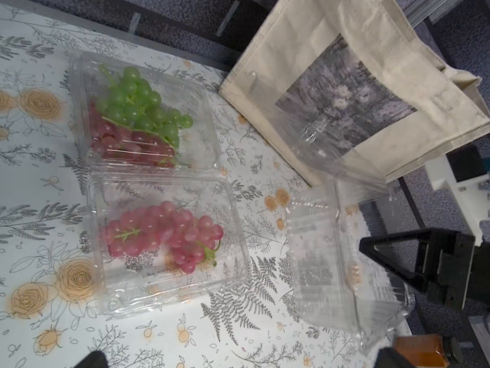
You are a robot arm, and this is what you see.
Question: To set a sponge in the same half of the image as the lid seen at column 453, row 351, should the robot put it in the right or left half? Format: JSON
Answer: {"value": "right"}

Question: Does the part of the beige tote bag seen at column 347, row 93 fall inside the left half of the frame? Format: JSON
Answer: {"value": "no"}

